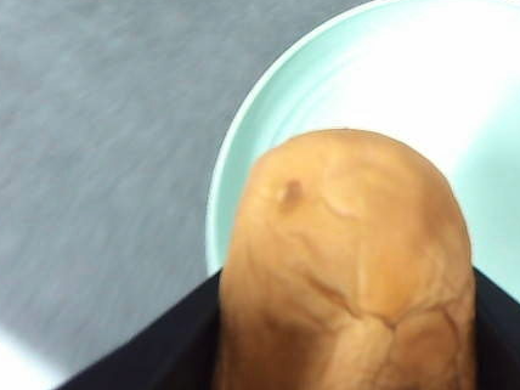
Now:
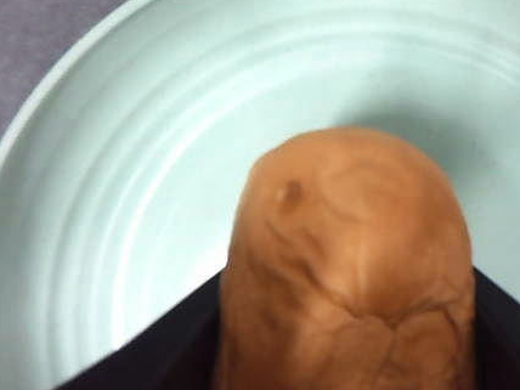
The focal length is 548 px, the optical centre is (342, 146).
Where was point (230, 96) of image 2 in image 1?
[377, 77]
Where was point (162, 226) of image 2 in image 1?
hidden
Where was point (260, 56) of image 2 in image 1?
[397, 56]
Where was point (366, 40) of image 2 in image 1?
[459, 53]
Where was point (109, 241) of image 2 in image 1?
hidden
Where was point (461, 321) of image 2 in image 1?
on the gripper
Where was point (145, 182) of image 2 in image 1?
[322, 120]
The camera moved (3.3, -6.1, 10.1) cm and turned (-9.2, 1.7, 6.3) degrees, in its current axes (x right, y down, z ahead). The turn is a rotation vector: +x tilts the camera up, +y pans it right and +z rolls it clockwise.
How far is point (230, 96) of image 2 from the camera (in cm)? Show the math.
Same point in image 1: (377, 77)
Lens distortion: small
With the camera's turn undone = (377, 77) rotated by (9.2, -1.7, -6.3) degrees = (349, -17)
Shift in x = 349 - 230 = 119 px
Pixels from centre = 349 - 342 = 7 px
Depth = (focal length * move right - pixels from centre * move ahead) / shift = (548 * 3.3 - 7 * 10.1) / 119 = (1808.4 - 70.7) / 119 = 1737.7 / 119 = 14.6 cm
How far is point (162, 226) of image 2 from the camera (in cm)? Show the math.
Same point in image 1: hidden, so can't triangulate
Depth by eye: about 15.1 cm
